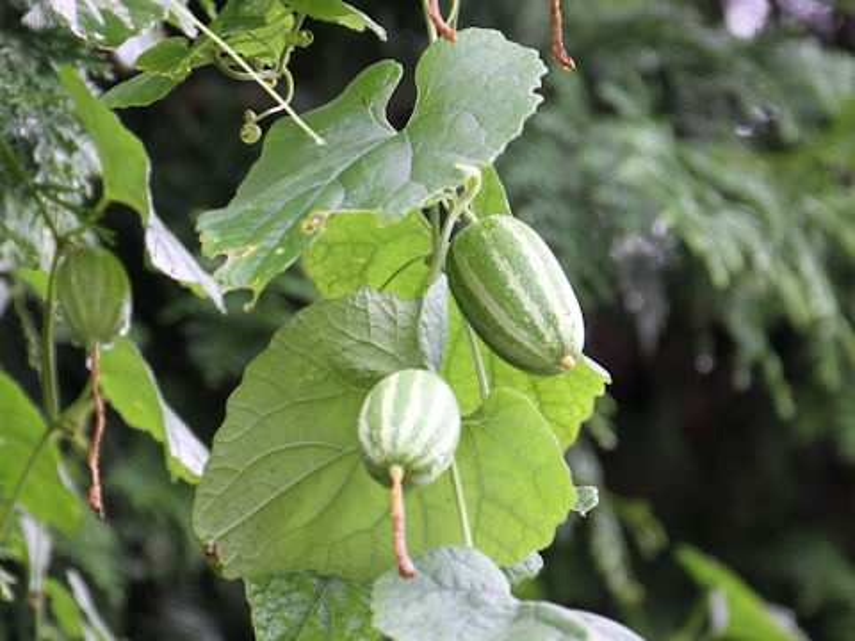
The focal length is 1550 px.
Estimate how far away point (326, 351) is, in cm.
57.9
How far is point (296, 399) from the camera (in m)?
0.580
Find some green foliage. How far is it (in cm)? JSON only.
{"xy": [330, 474], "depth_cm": 58.9}
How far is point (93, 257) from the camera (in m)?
0.675
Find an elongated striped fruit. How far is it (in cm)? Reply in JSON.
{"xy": [515, 296], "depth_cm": 54.8}
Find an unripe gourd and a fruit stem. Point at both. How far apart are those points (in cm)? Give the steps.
Unripe gourd: at (408, 438), depth ~ 50.3 cm
Fruit stem: at (97, 438), depth ~ 62.2 cm
Gap across the image ~ 12.7 cm
Depth gap = 62.2 - 50.3 = 11.9 cm
Distance = sqrt(gap across the image**2 + depth gap**2) = sqrt(12.7**2 + 11.9**2) = 17.4 cm
